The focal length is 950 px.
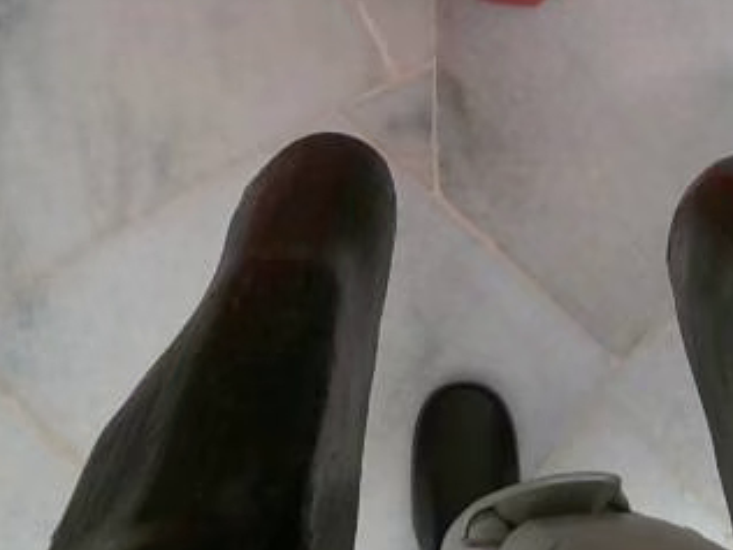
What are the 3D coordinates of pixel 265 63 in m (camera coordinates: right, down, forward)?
(-0.070, -0.148, 0.662)

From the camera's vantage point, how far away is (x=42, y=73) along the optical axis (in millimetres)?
677

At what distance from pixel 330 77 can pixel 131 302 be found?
0.670 ft

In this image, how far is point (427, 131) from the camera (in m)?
0.652

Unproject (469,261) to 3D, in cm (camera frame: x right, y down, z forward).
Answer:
(7.1, -1.0, 64.9)

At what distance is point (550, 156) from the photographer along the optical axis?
0.646 meters

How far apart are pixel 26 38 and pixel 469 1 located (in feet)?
1.025

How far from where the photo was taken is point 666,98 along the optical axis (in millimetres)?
641

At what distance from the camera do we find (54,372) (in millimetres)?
672

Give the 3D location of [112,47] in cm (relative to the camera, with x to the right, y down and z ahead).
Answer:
(-17.7, -16.0, 67.2)

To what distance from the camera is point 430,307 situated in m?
0.650

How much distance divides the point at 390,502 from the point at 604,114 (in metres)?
0.300

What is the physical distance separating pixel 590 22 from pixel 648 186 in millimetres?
124

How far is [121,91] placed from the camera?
67.1 centimetres

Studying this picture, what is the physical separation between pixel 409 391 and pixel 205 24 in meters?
0.291

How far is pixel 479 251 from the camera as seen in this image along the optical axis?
2.128ft

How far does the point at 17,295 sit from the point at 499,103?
354mm

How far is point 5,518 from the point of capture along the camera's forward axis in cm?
67.4
